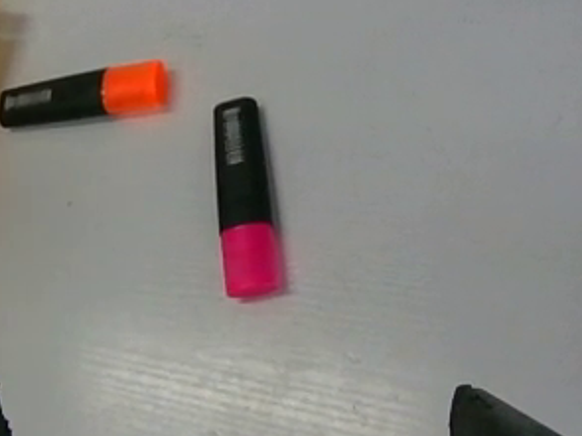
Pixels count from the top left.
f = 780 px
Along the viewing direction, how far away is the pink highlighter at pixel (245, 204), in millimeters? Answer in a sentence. The pink highlighter at pixel (245, 204) appears at a camera distance of 379 mm.
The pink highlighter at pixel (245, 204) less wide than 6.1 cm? Yes.
